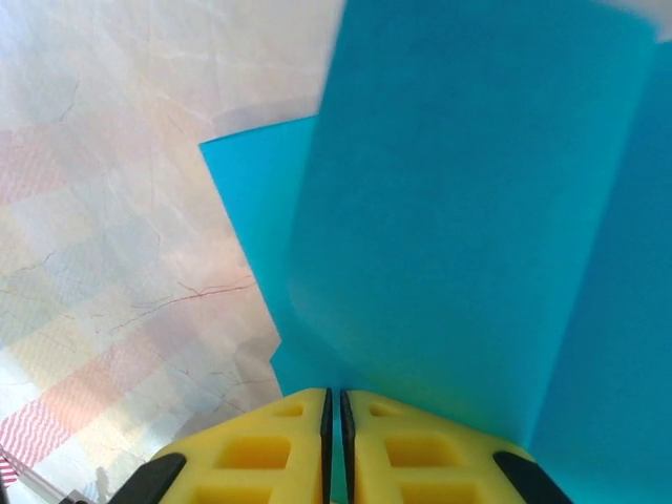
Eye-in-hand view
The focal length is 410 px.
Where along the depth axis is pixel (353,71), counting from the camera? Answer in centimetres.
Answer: 5.8 centimetres
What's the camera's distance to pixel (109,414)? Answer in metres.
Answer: 0.197 metres
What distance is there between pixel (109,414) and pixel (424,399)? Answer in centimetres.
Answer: 18.0 centimetres
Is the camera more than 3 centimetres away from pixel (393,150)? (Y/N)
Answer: Y
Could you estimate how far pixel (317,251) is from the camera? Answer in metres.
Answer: 0.076 metres
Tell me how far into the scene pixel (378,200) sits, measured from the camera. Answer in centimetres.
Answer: 6.5 centimetres
